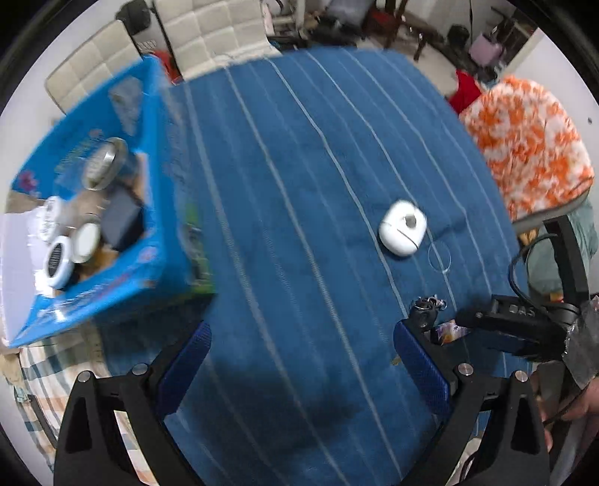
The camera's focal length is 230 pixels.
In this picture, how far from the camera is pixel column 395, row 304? Its depth is about 0.206 meters.
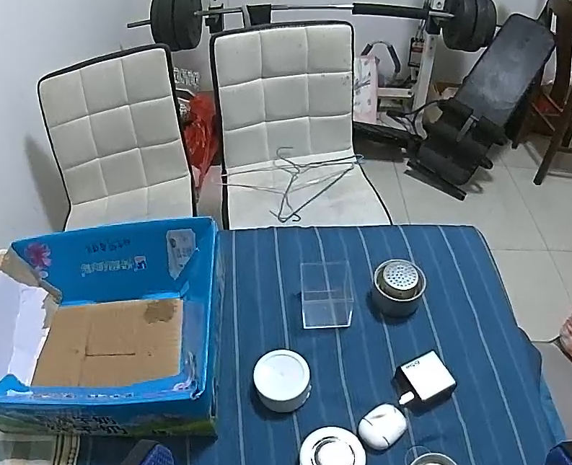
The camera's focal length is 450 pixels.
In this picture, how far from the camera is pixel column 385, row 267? Its depth is about 0.596 meters.
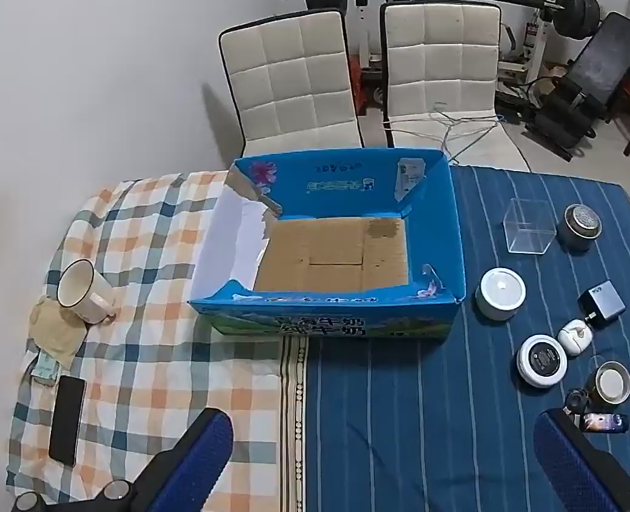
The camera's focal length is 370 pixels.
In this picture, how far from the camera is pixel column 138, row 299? Its depth is about 0.610 meters.
